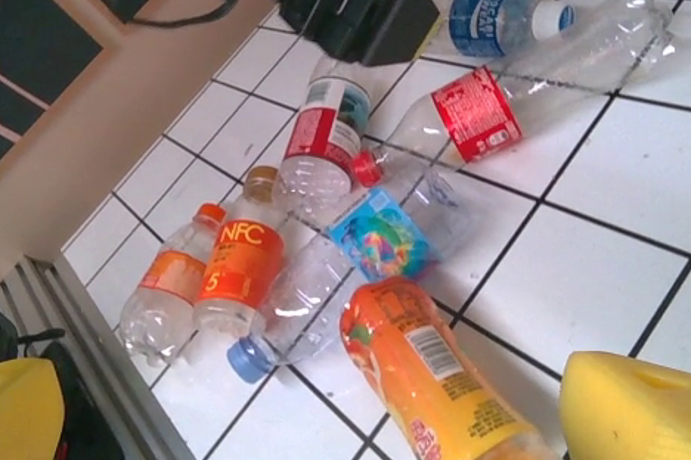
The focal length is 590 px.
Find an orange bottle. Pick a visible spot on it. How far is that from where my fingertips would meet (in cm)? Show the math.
Where the fingertips would meet: at (309, 386), depth: about 9.3 cm
Orange bottle: at (445, 387), depth: about 30.4 cm
Ahead = object depth - fingertip depth = 30.4 - 9.3 = 21.1 cm
Right of the fingertips: about 7.6 cm
Down from the fingertips: about 7.8 cm
Total distance = sqrt(ahead^2 + right^2 + down^2) = sqrt(21.1^2 + 7.6^2 + 7.8^2) = 23.7 cm
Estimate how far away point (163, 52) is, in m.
0.825
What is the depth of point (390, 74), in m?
0.583
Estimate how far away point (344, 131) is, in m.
0.498
